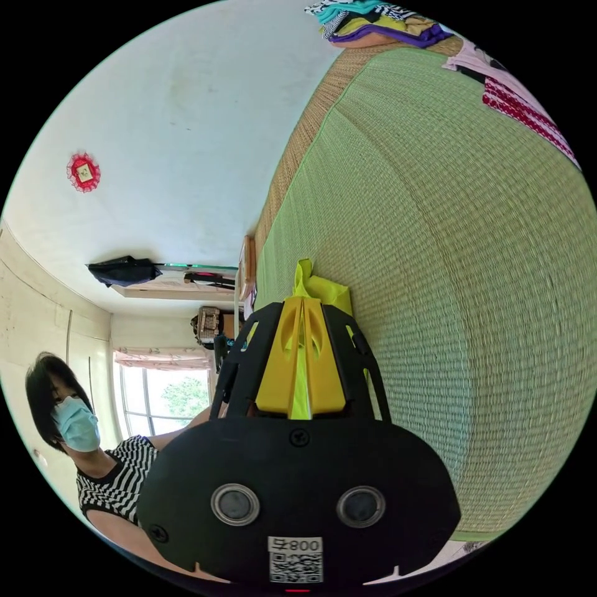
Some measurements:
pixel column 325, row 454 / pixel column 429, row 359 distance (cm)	14.1
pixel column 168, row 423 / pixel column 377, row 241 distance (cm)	444.2
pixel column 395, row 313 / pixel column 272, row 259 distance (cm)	56.4
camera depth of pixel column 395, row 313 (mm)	170
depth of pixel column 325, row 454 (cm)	4.0
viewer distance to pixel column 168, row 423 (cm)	249.8
